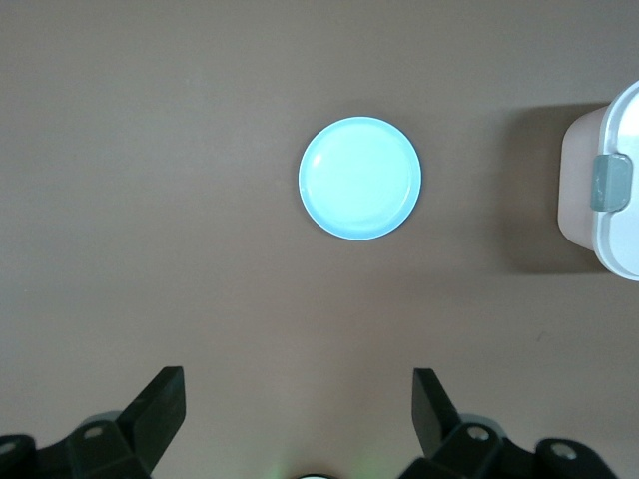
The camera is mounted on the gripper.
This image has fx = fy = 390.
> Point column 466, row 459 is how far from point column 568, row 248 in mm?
624 mm
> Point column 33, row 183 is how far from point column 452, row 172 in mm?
679 mm
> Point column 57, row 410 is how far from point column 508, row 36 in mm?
984 mm
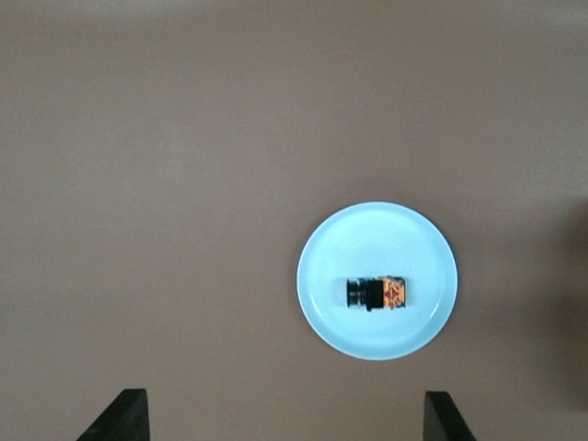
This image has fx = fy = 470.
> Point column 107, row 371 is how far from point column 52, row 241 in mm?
180 mm
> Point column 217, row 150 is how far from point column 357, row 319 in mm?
265 mm
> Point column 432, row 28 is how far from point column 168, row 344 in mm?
497 mm
